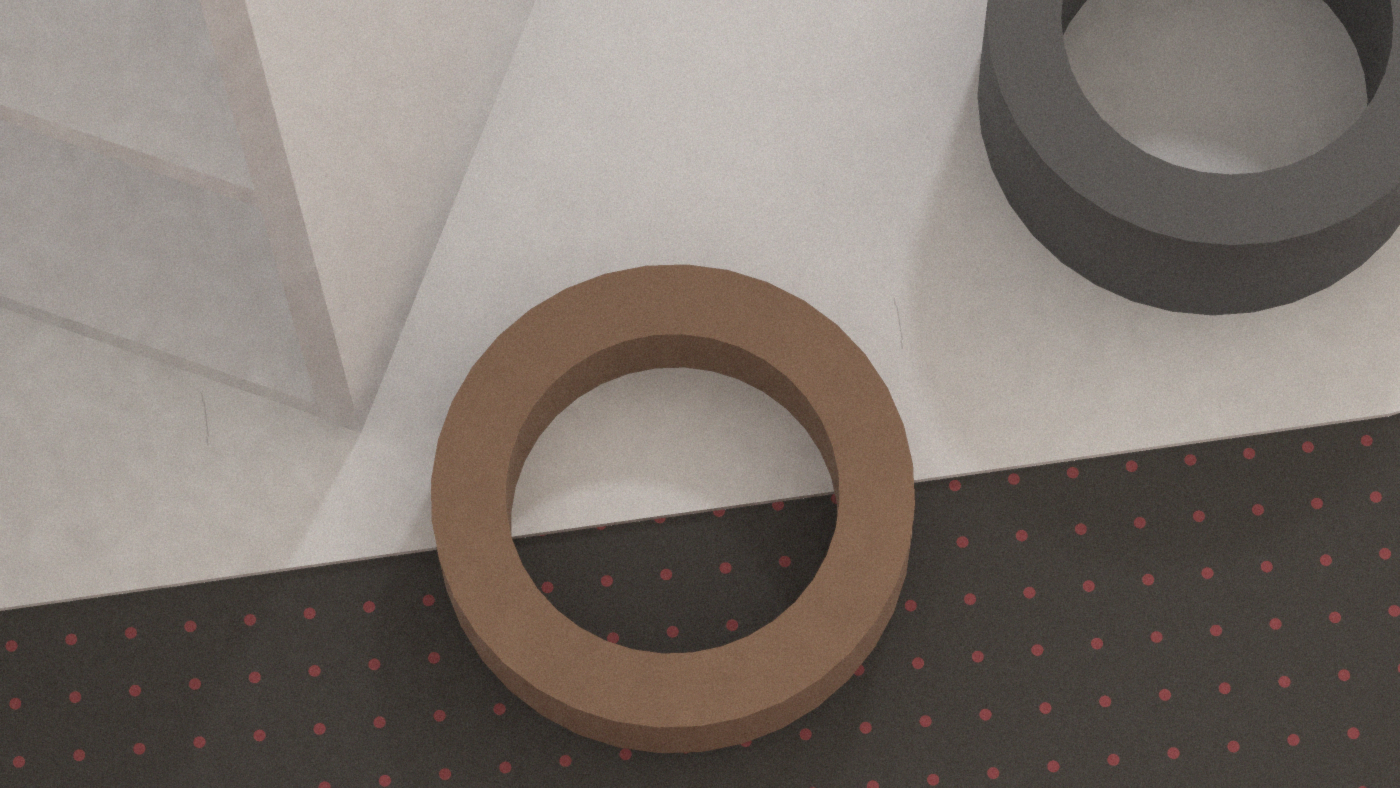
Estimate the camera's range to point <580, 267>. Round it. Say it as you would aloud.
one hundred ten centimetres
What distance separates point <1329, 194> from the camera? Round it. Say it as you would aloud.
one hundred five centimetres
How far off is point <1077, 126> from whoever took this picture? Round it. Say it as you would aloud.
one hundred six centimetres
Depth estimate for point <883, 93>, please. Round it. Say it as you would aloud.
one hundred eleven centimetres
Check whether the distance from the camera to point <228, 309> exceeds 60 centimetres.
yes
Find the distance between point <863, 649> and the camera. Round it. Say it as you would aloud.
one hundred six centimetres
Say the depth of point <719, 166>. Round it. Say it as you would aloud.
one hundred eleven centimetres
